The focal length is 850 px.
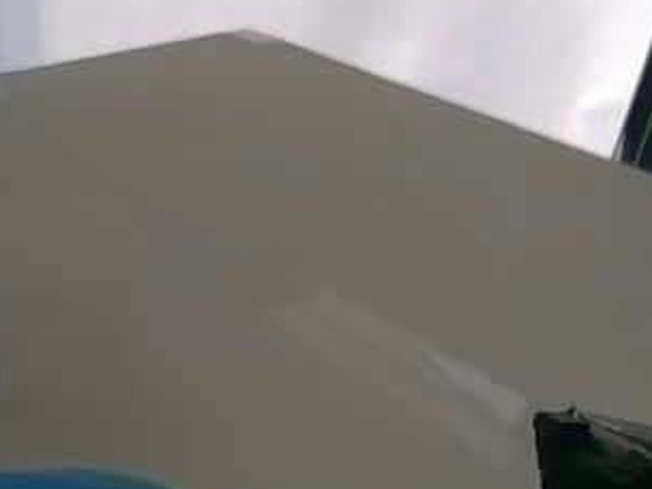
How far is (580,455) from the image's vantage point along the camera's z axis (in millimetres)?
94

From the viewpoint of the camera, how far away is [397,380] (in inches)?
17.68

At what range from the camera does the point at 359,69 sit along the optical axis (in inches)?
34.69

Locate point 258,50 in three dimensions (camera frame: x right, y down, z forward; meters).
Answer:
(-0.073, -0.199, 0.906)

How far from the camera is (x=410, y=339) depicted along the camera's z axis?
0.483 m

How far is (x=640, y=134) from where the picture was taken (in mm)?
895

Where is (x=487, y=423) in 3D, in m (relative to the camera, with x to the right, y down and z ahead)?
(0.078, 0.088, 0.428)

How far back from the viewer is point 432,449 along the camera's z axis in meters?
0.405

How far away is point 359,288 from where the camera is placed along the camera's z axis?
525 mm

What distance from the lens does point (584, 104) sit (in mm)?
933

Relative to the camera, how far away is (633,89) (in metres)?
0.906

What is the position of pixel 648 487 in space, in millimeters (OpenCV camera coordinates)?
(29, 22, 81)
